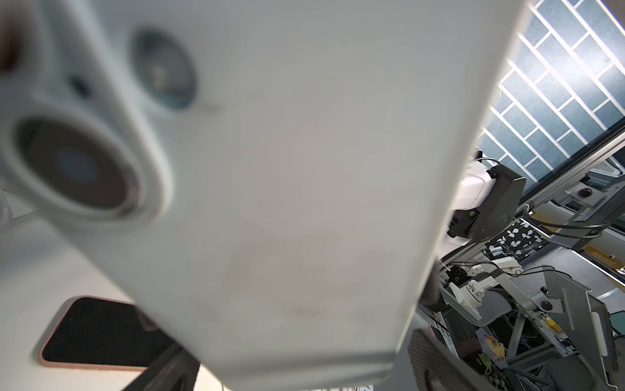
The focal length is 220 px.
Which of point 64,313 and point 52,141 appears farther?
point 64,313

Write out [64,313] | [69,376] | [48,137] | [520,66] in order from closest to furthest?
[48,137]
[69,376]
[64,313]
[520,66]

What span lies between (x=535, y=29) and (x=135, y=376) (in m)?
1.00

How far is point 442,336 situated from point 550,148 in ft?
2.02

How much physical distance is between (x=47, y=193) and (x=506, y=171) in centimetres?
39.1

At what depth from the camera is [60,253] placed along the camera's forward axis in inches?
11.56

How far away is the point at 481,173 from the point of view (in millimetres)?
281

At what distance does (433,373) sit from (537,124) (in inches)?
33.30

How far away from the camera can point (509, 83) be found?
1.899 feet

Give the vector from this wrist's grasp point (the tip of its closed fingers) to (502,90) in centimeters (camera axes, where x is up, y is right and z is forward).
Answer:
(34.8, 52.8, 49.1)

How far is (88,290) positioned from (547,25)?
103.3cm

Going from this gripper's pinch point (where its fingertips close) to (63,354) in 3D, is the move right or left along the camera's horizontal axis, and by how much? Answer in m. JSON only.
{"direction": "left", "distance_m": 0.262}

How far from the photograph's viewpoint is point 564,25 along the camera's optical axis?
1.721 feet

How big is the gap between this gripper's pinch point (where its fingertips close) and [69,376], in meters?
0.31

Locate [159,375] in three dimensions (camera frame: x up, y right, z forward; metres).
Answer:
(-0.049, -0.046, 0.069)

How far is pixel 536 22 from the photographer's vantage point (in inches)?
20.71

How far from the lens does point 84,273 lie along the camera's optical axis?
0.30 m

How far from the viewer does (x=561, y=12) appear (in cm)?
51.7

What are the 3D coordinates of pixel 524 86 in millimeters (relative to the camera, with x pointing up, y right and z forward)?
(304, 579, 578)

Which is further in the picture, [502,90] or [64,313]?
[502,90]

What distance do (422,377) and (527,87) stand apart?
0.81 meters

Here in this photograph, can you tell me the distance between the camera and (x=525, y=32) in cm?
53.5

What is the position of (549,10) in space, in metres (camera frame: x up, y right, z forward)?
(0.437, 0.572, 0.517)

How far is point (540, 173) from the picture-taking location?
66.6 centimetres

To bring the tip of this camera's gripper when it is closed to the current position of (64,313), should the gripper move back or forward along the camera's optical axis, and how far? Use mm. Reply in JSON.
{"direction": "forward", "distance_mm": 163}

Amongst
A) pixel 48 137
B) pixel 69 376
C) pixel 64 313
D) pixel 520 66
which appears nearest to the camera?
pixel 48 137
